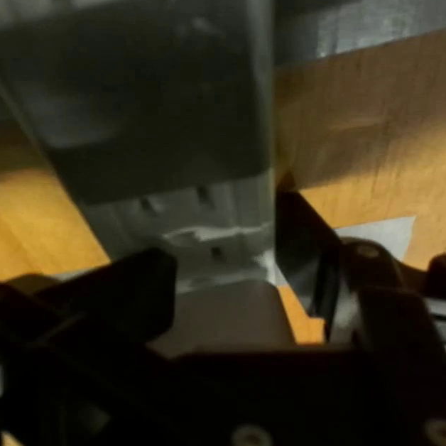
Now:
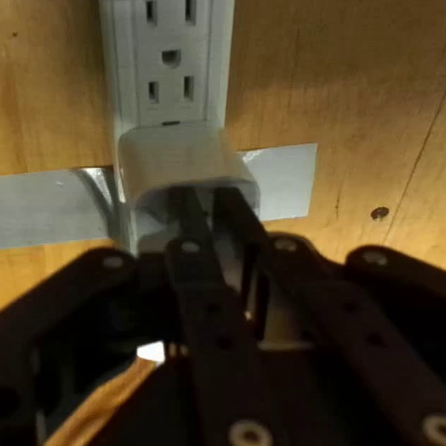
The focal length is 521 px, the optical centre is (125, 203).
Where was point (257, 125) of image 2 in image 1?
[329, 211]
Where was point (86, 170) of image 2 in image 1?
hidden
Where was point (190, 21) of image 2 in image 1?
[208, 206]
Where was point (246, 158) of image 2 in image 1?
hidden
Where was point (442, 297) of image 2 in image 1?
on the gripper
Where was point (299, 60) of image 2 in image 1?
[388, 149]
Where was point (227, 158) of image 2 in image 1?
hidden
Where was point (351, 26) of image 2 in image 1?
out of view
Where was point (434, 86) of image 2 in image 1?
out of view
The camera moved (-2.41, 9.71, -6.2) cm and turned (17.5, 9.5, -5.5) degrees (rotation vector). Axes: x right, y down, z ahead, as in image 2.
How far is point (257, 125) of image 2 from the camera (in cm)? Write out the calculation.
Same point in image 1: (329, 211)
Lens distortion: small
Corrected for the turn = (329, 211) rotated by (-17.5, -9.5, 5.5) degrees = (233, 388)
Disparity in y = 388 - 125 = 263 px
Pixels from centre = 388 - 203 = 185 px
Depth = (focal length · move down - pixels from centre · move ahead) / disparity = (521 · 9.71 - 185 · (-6.2)) / 263 = (5058.91 - (-1147)) / 263 = 6205.91 / 263 = 23.6 cm
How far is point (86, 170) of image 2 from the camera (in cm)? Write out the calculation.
Same point in image 1: hidden, so can't triangulate
Depth by eye ≈ 24.4 cm
